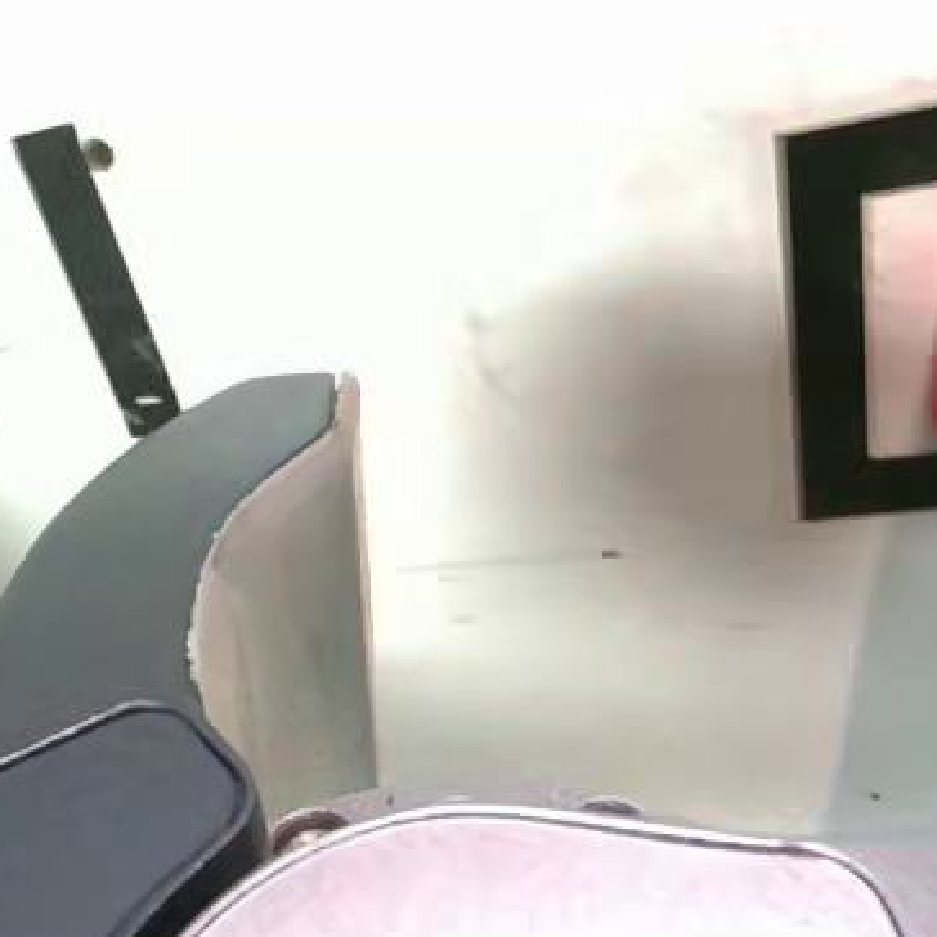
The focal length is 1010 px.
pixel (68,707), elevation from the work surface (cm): 20.5
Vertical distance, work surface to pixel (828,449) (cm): 0.0
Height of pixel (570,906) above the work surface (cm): 21.8
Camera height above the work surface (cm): 25.6
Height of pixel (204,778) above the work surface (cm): 21.0
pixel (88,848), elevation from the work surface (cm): 21.6
